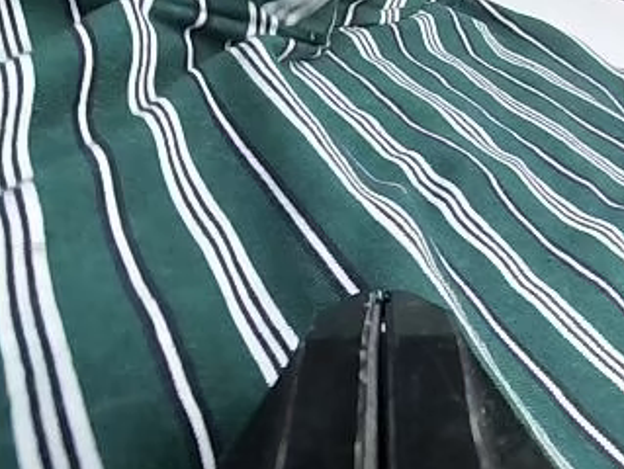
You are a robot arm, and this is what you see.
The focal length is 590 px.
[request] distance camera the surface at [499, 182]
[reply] Depth: 7.6 in.
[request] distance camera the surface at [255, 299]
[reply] Depth: 4.8 in.
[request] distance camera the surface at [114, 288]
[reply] Depth: 4.7 in.
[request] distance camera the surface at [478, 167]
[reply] Depth: 7.7 in.
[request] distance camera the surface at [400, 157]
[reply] Depth: 7.5 in.
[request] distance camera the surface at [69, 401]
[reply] Depth: 4.0 in.
